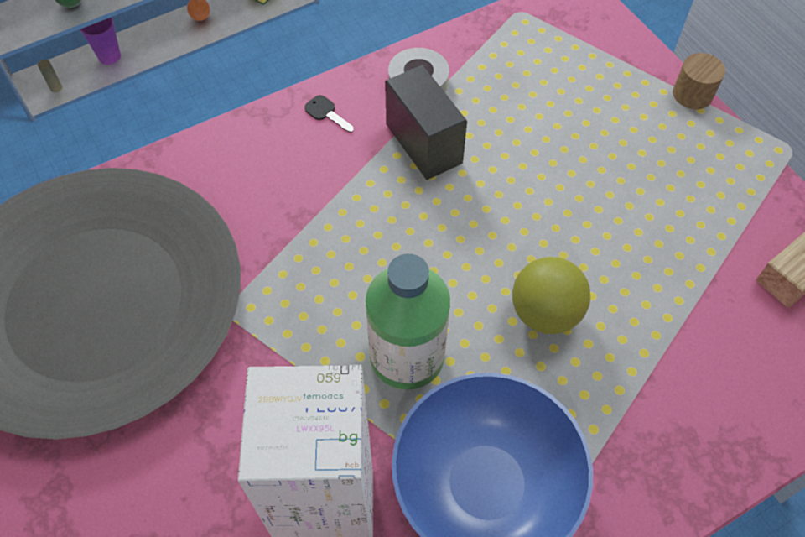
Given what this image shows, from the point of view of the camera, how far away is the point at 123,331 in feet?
2.36

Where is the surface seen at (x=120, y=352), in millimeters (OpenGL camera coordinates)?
(-244, -73, -709)

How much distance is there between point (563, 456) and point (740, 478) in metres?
0.15

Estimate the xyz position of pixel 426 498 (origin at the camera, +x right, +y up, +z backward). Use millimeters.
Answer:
(19, -179, -637)

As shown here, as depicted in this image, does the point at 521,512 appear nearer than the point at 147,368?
Yes

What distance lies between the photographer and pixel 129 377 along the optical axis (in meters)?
0.69

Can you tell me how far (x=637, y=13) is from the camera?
2.24 metres

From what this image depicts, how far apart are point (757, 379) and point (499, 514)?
256mm

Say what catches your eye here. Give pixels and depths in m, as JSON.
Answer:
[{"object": "cylinder", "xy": [698, 80], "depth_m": 0.824}, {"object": "block", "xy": [425, 122], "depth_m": 0.759}]

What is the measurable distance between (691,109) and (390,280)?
446 millimetres

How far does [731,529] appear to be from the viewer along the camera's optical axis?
1536mm

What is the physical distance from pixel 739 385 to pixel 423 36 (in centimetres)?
49.3

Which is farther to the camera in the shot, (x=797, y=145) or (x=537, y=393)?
(x=797, y=145)

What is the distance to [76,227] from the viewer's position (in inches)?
30.45

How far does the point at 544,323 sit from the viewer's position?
0.68 metres

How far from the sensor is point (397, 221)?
0.78m

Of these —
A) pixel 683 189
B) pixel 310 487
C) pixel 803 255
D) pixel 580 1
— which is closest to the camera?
pixel 310 487

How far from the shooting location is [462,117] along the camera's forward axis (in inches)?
30.02
